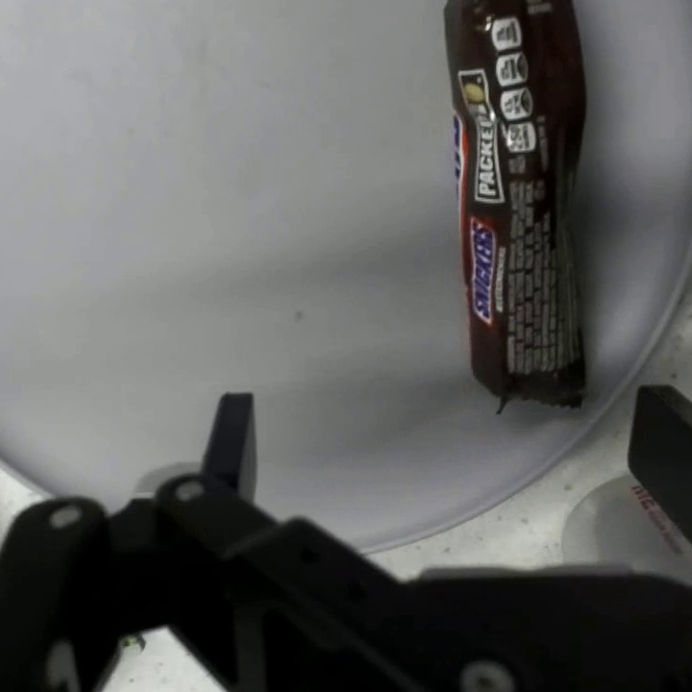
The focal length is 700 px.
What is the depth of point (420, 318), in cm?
23.4
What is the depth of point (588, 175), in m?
0.214
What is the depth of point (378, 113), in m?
0.212
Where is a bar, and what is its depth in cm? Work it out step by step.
Pixel: (517, 211)
Opposite edges: (459, 208), (568, 200)
Size in pixels = sqrt((568 - 459)**2 + (208 - 200)**2) = 109 px
Actual size ~ 2.9 cm
Depth = focal length * actual size / size in pixels = 700 * 2.9 / 109 = 18.6 cm
